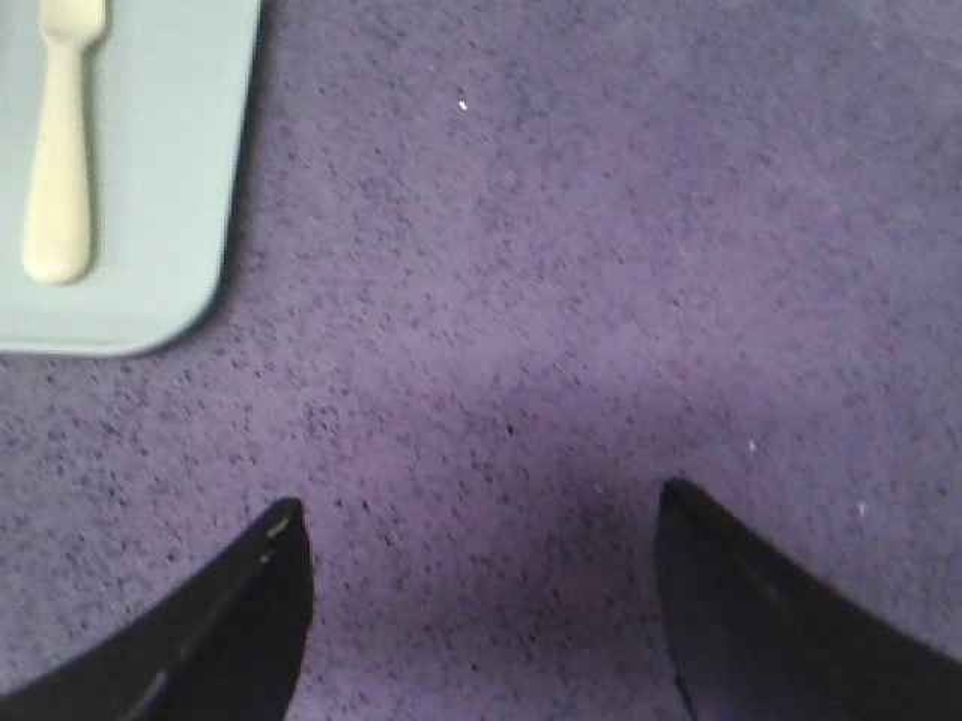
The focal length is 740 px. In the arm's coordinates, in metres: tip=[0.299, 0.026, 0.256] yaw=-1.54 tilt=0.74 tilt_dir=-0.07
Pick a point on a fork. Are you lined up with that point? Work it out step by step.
Fork: pixel (63, 150)
Spot straight below the gripper: (458, 595)
Error right in the picture ≈ -0.152 m
Error up in the picture ≈ 0.165 m
Picture right, in the arm's axes = (cos(yaw), sin(yaw)) = (cos(-1.54), sin(-1.54)) = (0.031, -1.000)
Picture up, in the arm's axes = (-sin(yaw), cos(yaw)) = (1.000, 0.031)
Move = error right × picture right + error up × picture up = -0.152 × (0.031, -1.000) + 0.165 × (1.000, 0.031) = (0.160, 0.157) m
New position = tip + move = (0.299, 0.026) + (0.160, 0.157) = (0.459, 0.183) m
Distance to move = √(0.160² + 0.157²) = 0.224 m
Lined up (within 0.02 m)? 0.224 ≥ 0.02, so no
